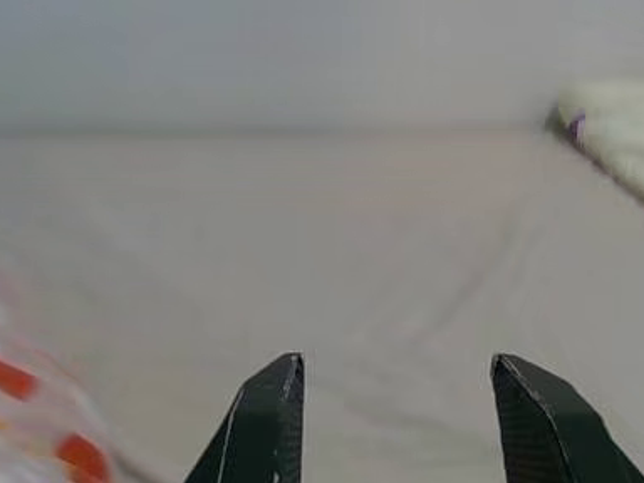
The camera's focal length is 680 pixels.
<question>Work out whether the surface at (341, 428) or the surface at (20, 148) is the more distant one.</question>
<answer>The surface at (20, 148).</answer>
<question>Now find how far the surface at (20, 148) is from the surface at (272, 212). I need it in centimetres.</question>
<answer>Approx. 33.6 cm.</answer>
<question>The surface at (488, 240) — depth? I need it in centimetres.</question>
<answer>Approx. 82.2 cm.</answer>
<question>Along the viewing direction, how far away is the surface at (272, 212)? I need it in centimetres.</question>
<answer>Approx. 81.9 cm.</answer>
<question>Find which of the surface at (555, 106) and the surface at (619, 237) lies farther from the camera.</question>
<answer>The surface at (555, 106).</answer>
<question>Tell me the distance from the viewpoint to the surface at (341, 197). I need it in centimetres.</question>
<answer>Approx. 86.3 cm.</answer>
